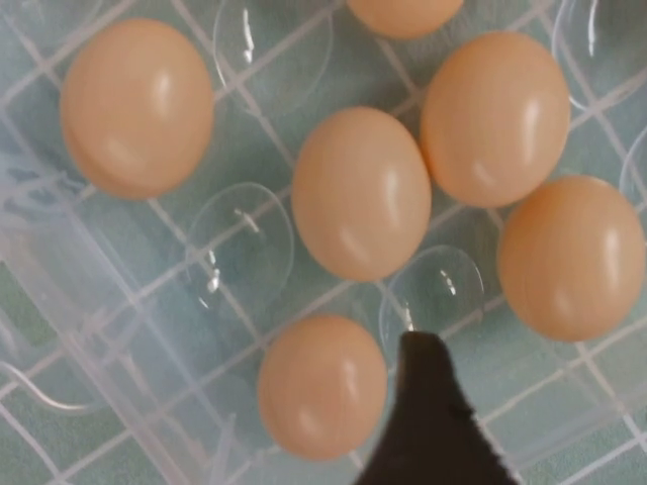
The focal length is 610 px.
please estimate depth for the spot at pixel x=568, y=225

The spot at pixel x=568, y=225 lies at roughly 7 in from the camera.

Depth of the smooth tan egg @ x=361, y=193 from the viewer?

In this image, the depth of the smooth tan egg @ x=361, y=193 is roughly 7 in.

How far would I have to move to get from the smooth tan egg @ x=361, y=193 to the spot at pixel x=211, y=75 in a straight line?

The distance of the smooth tan egg @ x=361, y=193 from the spot at pixel x=211, y=75 is about 3 in.

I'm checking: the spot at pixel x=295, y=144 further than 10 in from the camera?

no

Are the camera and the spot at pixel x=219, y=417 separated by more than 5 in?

yes

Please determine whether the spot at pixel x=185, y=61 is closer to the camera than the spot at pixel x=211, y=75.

yes

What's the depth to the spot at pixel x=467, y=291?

The spot at pixel x=467, y=291 is at a depth of 9 in.

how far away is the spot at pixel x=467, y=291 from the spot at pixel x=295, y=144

The segment joining the spot at pixel x=295, y=144 and the spot at pixel x=467, y=291 has a length of 3 in.

